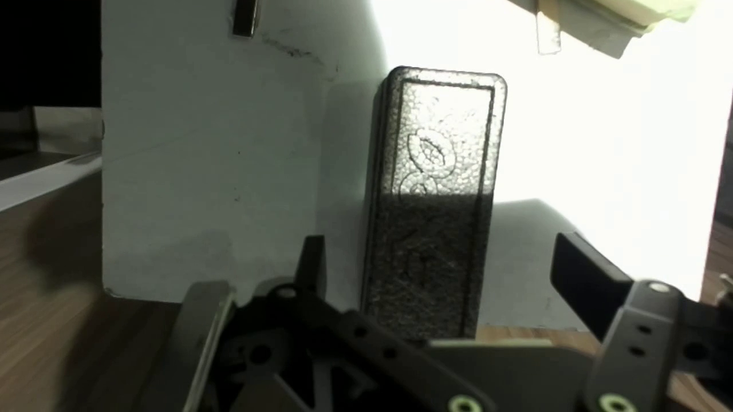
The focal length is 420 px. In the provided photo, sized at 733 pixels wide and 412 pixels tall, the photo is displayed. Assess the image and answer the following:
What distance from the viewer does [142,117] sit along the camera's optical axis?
0.698 ft

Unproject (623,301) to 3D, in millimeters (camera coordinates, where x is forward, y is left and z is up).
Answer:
(116, -71, -26)

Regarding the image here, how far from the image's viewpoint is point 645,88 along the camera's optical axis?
17.8cm

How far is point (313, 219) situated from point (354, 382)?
0.134 metres

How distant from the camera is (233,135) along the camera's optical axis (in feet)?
0.692

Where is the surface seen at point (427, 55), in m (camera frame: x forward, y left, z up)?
(0.196, -0.028, 0.071)

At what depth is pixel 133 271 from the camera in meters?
0.218

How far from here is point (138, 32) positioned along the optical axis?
20.4cm

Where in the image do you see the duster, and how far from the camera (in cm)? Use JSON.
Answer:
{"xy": [438, 172], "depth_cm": 18.2}

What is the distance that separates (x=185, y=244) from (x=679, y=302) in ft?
0.672

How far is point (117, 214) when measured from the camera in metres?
0.219

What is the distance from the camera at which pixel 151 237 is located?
218mm

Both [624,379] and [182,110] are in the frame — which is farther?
[182,110]

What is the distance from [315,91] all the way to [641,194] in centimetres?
15.2

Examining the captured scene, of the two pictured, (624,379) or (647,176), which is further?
(647,176)

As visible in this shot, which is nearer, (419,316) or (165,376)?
(165,376)

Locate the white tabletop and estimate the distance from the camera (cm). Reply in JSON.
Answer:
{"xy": [211, 149], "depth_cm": 21.3}

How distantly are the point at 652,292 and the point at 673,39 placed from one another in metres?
0.124

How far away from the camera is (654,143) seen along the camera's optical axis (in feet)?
0.579
